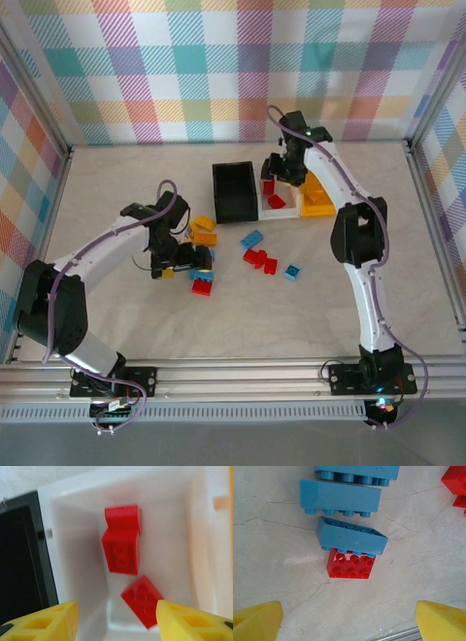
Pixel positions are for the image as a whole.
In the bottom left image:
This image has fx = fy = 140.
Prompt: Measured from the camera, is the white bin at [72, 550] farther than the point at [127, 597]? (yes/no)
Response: no

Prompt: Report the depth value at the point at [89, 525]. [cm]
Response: about 16cm

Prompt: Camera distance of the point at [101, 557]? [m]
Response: about 0.18m

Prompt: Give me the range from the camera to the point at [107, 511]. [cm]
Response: about 14cm

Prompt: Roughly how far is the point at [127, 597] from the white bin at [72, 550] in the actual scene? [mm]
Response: about 76mm

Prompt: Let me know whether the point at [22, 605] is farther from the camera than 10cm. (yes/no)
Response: yes

